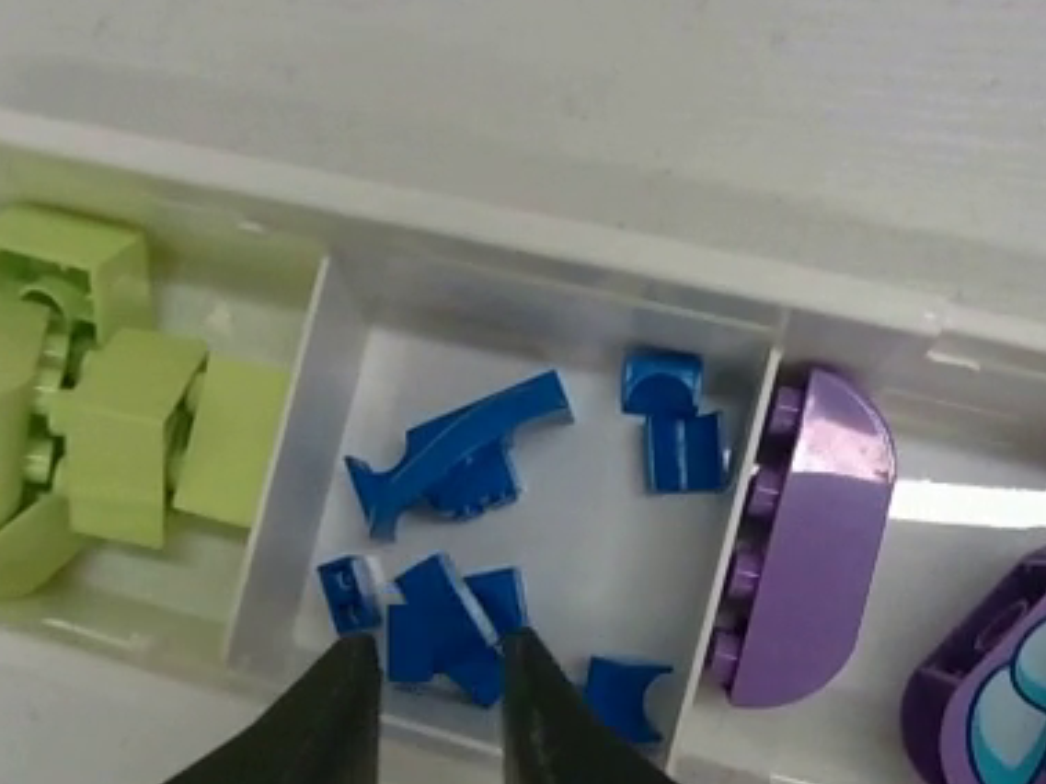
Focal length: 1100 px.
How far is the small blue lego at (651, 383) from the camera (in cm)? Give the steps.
Real span ≈ 1.5 cm
Endpoints: (622, 383), (699, 383)
Span in pixels = 699 - 622 = 77 px
Depth = focal length * real span / span in pixels = 1100 * 1.5 / 77 = 21.4 cm
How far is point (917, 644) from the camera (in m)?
0.23
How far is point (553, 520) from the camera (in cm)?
23.6
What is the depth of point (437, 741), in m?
0.19
